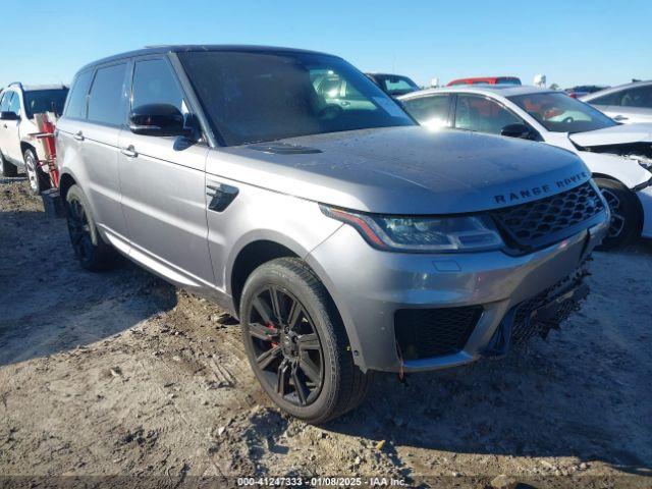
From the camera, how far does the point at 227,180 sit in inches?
104

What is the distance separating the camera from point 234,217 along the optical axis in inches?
103

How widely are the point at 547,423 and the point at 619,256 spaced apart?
3.08 meters

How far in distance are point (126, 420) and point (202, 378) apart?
1.63 feet

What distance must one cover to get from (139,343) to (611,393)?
2959 mm

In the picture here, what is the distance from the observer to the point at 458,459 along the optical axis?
7.86 feet

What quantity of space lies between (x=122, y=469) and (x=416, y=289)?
5.27 ft

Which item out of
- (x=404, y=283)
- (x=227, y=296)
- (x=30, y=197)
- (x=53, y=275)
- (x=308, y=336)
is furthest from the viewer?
(x=30, y=197)

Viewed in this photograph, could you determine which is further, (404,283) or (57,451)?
(57,451)

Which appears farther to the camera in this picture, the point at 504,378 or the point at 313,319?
the point at 504,378

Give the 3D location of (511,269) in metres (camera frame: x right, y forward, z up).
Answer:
(0.75, 2.08, -0.10)

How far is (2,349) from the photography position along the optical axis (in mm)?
3533

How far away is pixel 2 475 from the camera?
2371mm

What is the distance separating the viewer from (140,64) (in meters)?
3.68

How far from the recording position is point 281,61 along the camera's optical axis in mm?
3506

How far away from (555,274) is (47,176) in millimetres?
8366

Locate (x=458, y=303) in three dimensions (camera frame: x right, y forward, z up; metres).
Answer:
(0.52, 2.03, -0.23)

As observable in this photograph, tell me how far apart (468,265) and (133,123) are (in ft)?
6.80

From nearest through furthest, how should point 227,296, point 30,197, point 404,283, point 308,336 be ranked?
1. point 404,283
2. point 308,336
3. point 227,296
4. point 30,197

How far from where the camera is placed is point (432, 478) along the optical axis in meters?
2.29

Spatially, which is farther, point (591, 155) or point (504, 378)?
point (591, 155)

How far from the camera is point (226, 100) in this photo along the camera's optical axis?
10.0 feet

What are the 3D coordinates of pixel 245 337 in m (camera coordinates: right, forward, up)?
(-0.45, 2.85, -0.52)
